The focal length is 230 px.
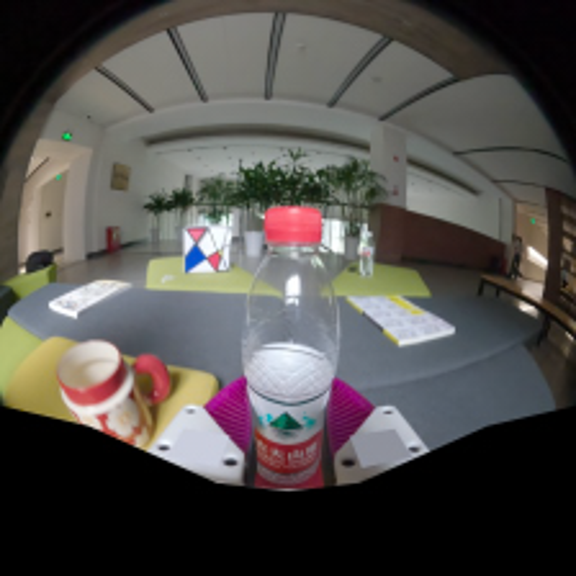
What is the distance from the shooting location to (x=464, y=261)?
4891mm

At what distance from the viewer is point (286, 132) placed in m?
4.69

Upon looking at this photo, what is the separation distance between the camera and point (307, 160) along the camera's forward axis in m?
6.56

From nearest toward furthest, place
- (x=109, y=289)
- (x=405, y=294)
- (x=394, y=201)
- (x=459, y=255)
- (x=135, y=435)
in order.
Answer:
(x=135, y=435), (x=109, y=289), (x=405, y=294), (x=394, y=201), (x=459, y=255)

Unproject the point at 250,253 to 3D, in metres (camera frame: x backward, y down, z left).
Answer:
(-3.782, -0.582, 0.642)

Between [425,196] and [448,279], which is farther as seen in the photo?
[425,196]

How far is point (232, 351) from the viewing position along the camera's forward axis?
427mm

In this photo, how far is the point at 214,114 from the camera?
3480mm

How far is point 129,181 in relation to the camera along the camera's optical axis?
4185 millimetres

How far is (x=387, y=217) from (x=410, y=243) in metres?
0.93

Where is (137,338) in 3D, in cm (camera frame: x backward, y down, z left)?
(-41.3, 11.4, 33.9)

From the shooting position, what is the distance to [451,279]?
3.45m

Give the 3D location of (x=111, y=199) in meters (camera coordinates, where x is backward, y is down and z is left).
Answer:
(-3.664, -2.054, 4.118)

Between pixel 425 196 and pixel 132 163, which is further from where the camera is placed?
pixel 425 196

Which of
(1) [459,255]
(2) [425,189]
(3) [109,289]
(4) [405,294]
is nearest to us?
(3) [109,289]

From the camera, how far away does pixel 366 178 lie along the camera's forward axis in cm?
363.4

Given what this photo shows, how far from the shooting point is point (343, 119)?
11.980 ft

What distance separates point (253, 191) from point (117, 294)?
3.25 m

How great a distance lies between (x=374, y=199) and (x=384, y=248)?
3.390 ft

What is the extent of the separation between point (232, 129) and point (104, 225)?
384.5cm

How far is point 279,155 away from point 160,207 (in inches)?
157.67

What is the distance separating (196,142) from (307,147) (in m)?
3.12

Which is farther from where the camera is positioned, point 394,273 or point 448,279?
point 448,279
